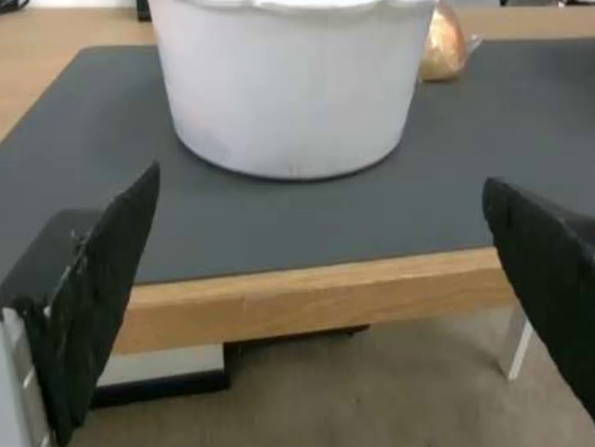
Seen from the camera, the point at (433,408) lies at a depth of 1155 millimetres.
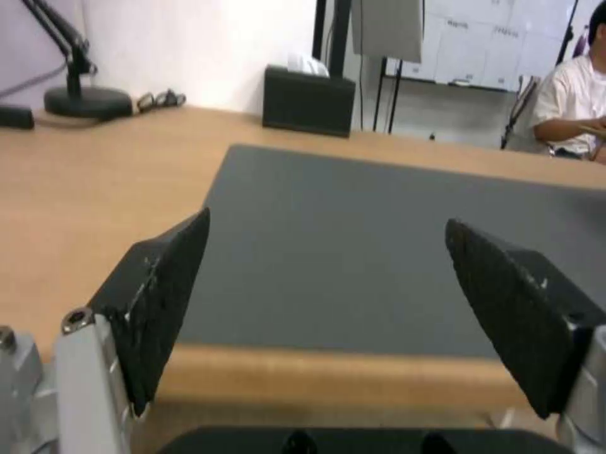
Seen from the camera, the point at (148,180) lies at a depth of 407 millimetres.
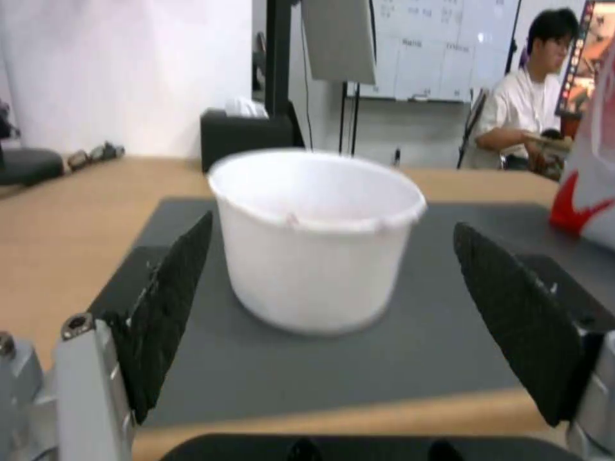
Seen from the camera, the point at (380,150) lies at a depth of 3300 millimetres.
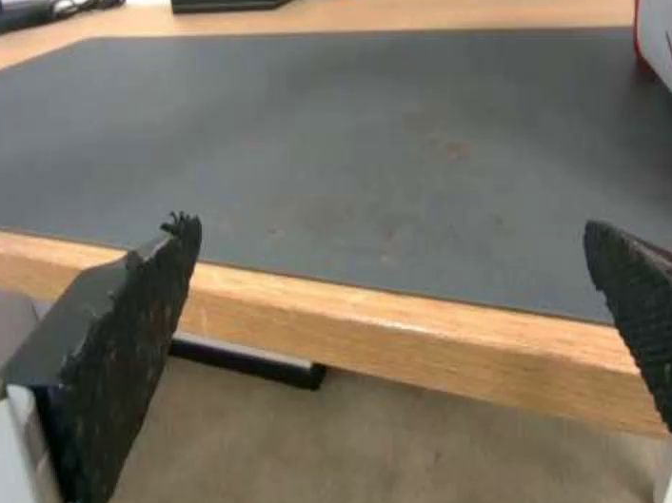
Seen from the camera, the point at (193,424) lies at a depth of 1260 millimetres.
